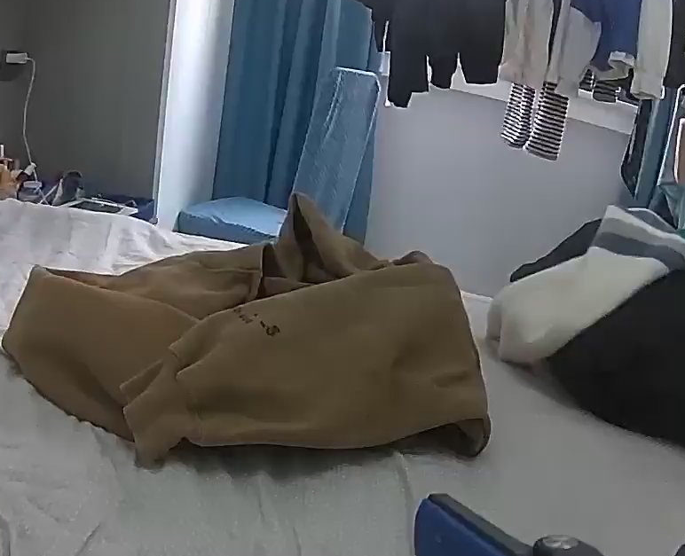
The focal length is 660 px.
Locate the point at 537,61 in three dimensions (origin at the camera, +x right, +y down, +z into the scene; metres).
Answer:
(0.632, -0.679, 1.968)

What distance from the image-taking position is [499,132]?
267.2 centimetres

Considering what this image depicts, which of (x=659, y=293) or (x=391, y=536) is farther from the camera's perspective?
(x=659, y=293)

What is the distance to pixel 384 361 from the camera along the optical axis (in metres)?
0.638

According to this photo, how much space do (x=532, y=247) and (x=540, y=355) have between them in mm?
2084

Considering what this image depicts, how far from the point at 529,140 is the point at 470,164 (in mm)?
555

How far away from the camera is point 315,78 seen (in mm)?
2576

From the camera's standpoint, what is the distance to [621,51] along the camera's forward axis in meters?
1.604

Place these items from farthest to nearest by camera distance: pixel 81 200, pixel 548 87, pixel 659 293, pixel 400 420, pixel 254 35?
pixel 254 35 > pixel 548 87 > pixel 81 200 > pixel 659 293 > pixel 400 420

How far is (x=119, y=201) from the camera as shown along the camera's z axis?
179.2 centimetres

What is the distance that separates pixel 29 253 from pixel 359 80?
1253mm

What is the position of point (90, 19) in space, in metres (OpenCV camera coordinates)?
(-0.667, -0.742, 1.677)

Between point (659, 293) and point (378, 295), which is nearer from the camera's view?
point (378, 295)

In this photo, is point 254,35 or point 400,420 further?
point 254,35

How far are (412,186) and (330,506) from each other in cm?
230.3

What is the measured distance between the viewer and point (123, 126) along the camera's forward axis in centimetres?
178.6

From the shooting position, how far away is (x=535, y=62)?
6.473 ft

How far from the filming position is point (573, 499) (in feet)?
2.040

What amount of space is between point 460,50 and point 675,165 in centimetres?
71.4

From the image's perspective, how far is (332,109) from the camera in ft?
6.161

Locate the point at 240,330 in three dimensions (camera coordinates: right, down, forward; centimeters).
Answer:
(-9.5, 4.9, 61.8)

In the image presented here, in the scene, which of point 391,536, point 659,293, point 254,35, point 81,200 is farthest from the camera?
point 254,35

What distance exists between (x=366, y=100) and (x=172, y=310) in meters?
1.522
